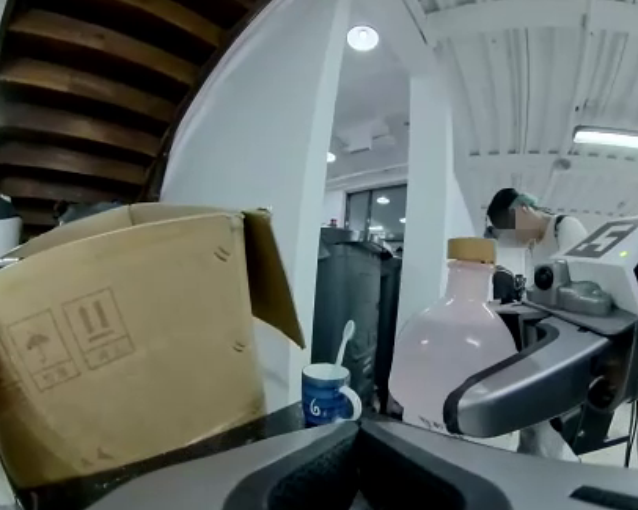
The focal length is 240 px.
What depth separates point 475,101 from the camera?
6.049ft

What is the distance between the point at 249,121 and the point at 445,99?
127.6 centimetres

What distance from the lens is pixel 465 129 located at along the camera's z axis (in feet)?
7.483

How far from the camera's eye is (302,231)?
0.723 metres

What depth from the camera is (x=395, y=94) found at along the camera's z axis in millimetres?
2856

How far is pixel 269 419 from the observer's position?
327 millimetres

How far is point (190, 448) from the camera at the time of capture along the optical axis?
0.776 ft

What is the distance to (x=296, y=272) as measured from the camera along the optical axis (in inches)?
27.63

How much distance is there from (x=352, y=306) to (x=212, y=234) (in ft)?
2.748

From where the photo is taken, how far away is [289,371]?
65.5 centimetres

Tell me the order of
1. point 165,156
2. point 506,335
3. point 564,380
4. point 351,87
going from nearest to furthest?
point 564,380 → point 506,335 → point 165,156 → point 351,87

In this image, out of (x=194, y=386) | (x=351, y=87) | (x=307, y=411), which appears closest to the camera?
(x=194, y=386)

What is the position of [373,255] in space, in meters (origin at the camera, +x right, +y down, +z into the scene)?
(0.263, -0.004, 1.145)

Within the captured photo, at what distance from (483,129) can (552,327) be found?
303.7cm

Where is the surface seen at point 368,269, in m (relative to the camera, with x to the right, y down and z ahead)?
(0.235, 0.065, 1.118)

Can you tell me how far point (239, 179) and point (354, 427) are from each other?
1061 millimetres

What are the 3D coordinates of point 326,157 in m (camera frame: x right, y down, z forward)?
(0.019, -0.335, 0.811)

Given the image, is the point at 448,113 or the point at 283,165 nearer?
the point at 283,165

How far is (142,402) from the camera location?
20.4cm

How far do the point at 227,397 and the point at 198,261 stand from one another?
192 mm

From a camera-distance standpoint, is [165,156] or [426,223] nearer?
[426,223]

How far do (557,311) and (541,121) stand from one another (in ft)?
9.682

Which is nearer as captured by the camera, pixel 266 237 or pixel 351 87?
pixel 266 237
